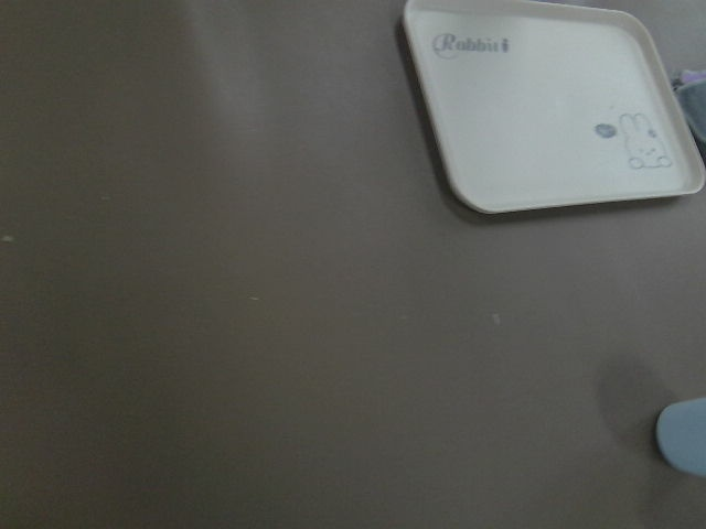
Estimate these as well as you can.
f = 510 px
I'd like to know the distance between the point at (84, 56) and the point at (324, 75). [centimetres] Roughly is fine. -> 18 cm.
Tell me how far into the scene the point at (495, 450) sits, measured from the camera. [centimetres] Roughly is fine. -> 38 cm.
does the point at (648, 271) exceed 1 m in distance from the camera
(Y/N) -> N.
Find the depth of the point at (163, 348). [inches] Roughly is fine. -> 13 in.
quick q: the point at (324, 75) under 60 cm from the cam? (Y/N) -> Y.
